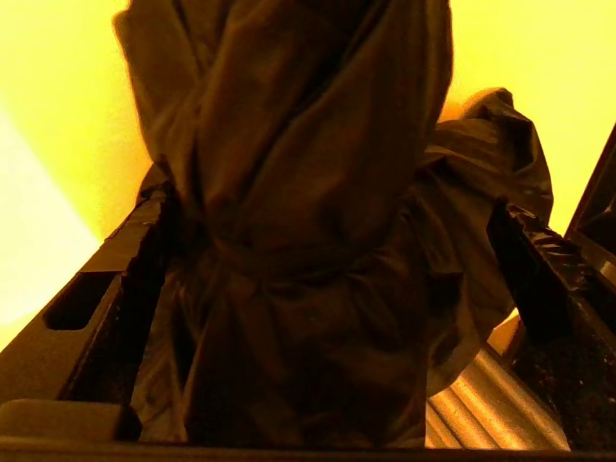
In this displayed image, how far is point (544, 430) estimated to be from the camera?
54.8cm

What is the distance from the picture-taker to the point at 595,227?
0.428 metres

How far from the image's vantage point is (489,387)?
0.598m

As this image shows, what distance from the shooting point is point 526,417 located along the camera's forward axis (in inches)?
22.11
